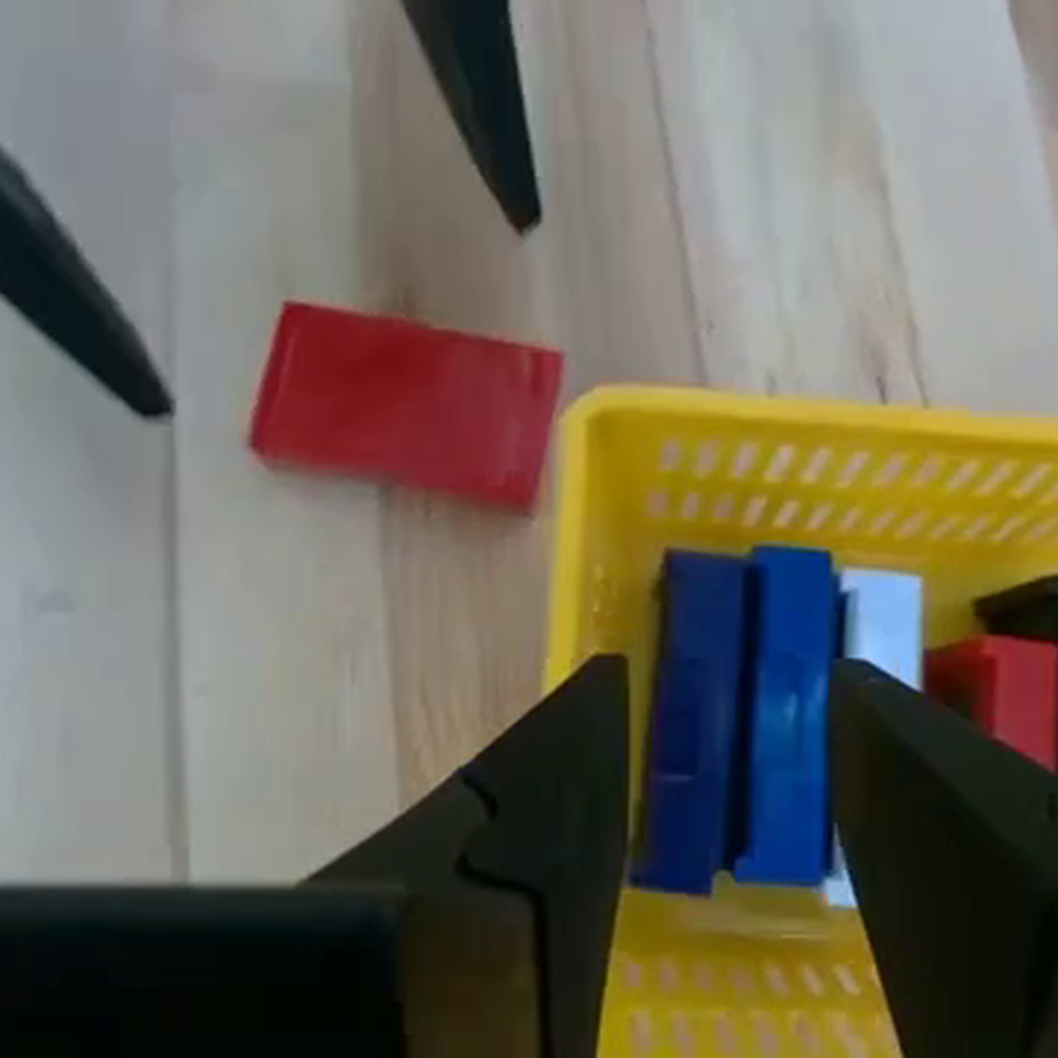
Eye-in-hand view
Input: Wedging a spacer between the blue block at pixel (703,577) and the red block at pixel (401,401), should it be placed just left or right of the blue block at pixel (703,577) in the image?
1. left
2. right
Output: 1.
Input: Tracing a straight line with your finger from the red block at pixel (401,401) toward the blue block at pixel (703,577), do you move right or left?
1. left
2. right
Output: 2.
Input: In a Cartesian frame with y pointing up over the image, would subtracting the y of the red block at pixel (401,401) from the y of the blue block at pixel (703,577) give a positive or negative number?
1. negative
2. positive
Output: 1.
